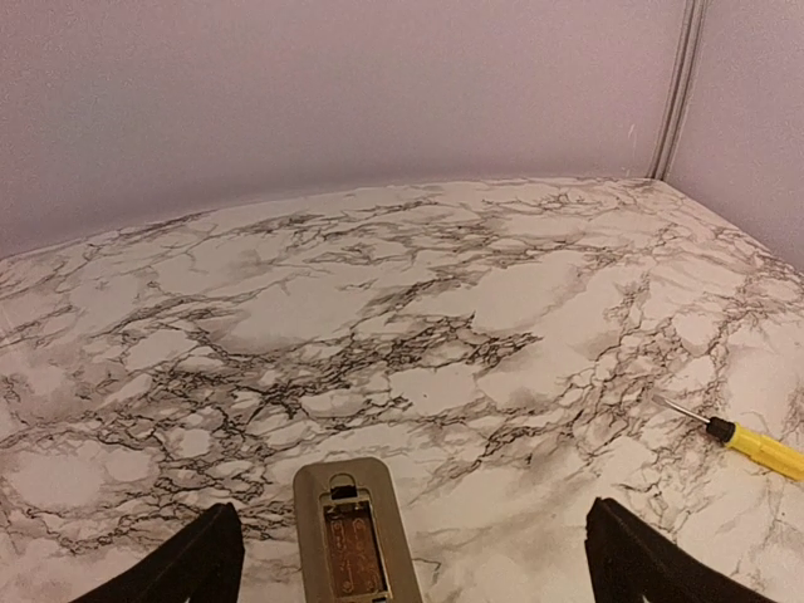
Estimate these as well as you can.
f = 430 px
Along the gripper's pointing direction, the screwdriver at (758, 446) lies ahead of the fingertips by 9.6 centimetres.
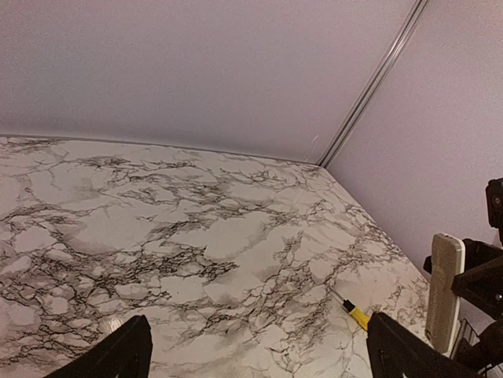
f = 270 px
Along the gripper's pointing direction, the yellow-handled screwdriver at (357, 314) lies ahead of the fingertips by 21.7 centimetres.
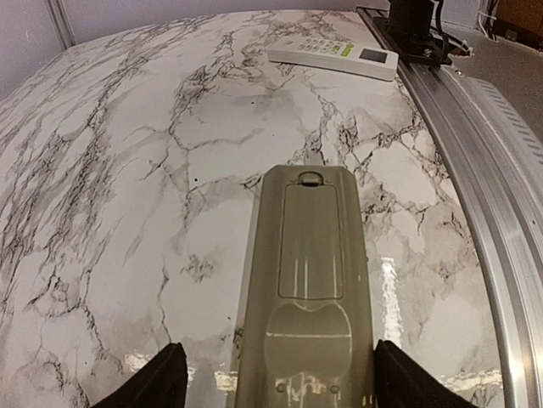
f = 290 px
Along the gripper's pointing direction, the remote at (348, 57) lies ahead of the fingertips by 22.8 centimetres.
